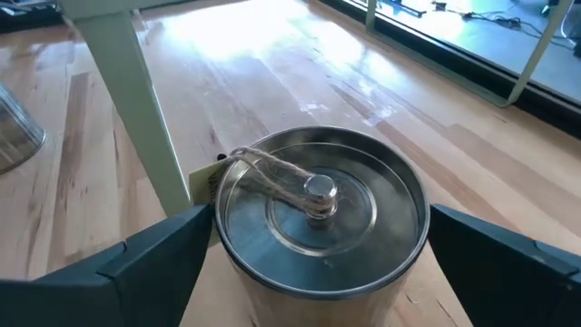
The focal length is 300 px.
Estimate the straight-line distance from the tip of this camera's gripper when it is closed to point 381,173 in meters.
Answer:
0.026

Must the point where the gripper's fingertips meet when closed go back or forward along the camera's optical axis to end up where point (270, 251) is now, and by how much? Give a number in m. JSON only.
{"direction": "back", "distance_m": 0.018}

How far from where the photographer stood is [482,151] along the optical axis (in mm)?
246

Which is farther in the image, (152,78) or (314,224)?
(152,78)

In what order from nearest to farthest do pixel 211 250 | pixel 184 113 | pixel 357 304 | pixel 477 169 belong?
pixel 357 304
pixel 211 250
pixel 477 169
pixel 184 113

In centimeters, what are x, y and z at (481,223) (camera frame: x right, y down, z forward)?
(5.5, 1.8, 8.6)

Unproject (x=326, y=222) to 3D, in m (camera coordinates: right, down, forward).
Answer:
(0.010, 0.020, 0.096)

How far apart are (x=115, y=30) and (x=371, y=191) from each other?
108mm

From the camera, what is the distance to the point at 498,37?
237.9 centimetres

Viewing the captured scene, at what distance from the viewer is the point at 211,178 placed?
0.105 metres

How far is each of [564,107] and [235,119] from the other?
295mm

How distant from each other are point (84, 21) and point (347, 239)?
11.4 centimetres

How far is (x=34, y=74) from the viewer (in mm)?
377

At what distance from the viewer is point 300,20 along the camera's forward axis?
1.557ft

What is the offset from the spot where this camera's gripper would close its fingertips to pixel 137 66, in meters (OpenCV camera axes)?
(-0.074, -0.057, 0.007)

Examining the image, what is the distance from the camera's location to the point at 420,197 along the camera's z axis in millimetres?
100

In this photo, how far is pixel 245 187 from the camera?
104 mm

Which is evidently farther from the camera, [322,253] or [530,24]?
[530,24]

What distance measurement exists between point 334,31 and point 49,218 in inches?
15.92

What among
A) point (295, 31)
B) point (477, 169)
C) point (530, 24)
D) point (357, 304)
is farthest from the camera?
point (530, 24)

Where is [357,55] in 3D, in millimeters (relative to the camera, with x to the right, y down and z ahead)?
(78, -138, 377)

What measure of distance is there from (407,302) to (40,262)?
0.230 metres

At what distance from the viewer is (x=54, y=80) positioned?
0.363m

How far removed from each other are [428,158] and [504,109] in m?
0.115

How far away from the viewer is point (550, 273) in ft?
0.200

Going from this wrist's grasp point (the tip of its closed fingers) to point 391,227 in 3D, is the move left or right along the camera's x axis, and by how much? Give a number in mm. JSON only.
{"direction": "right", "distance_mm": 20}
